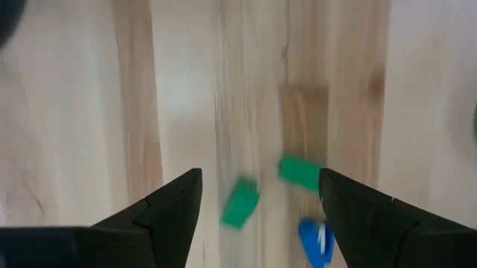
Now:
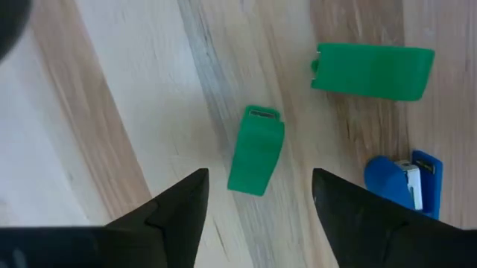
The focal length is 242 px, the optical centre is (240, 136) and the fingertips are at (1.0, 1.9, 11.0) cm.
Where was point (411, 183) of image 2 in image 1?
[320, 237]
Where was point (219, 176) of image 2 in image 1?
[214, 217]
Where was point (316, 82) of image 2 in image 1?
[279, 175]
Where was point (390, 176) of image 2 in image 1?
[310, 231]
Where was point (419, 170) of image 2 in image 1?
[324, 230]
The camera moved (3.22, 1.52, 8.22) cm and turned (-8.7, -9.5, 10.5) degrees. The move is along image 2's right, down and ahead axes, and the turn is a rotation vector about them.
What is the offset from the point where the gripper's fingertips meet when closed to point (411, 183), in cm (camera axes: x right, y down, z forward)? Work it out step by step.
Match in image 1: (320, 237)
Lens distortion: small
Corrected for the turn = (320, 237) rotated by (8.7, 9.5, -10.5) degrees = (377, 182)
Shift in x = 377 - 411 = -34 px
Pixels from centre = 377 - 240 = 137 px
Depth = (focal length * move right - pixels from centre * move ahead) / shift = (242 * 3.22 - 137 * 8.22) / (-34) = (779.24 - 1126.14) / (-34) = -346.9 / (-34) = 10.2 cm
Right of the camera = (x - centre x) * depth / focal length = (411 - 240) * 10.2 / 242 = 7.2 cm
Down from the camera = (y - centre y) * depth / focal length = (183 - 136) * 10.2 / 242 = 2.0 cm
Offset = (right, down, depth) - fingertips = (7.2, 2.0, 10.2) - (1.0, 1.9, 11.0) = (6.2, 0.1, -0.8) cm
Between the fingers? no
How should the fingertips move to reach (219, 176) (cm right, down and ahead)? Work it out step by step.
Match in image 1: (214, 217)
Lens distortion: small
Corrected for the turn = (214, 217) rotated by (8.7, 9.5, -10.5) degrees = (266, 178)
Shift in x = 266 - 219 = 47 px
Pixels from centre = 266 - 240 = 26 px
Depth = (focal length * move right - pixels from centre * move ahead) / shift = (242 * 3.22 - 26 * 8.22) / 47 = (779.24 - 213.72) / 47 = 565.52 / 47 = 12.0 cm
Right of the camera = (x - centre x) * depth / focal length = (219 - 240) * 12.0 / 242 = -1.0 cm
Down from the camera = (y - centre y) * depth / focal length = (176 - 136) * 12.0 / 242 = 2.0 cm
Offset = (right, down, depth) - fingertips = (-1.0, 2.0, 12.0) - (1.0, 1.9, 11.0) = (-2.0, 0.1, 1.0) cm
Between the fingers? maybe
